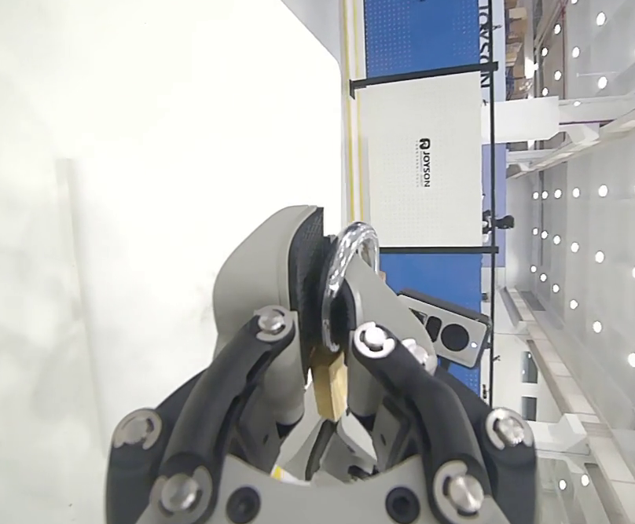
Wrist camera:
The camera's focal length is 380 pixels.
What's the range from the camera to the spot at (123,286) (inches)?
10.1
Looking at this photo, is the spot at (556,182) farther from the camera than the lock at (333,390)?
Yes.
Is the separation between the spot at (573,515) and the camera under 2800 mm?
No.
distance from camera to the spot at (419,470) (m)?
0.067
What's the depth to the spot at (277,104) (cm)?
44.8
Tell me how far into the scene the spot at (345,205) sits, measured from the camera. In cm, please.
305.4
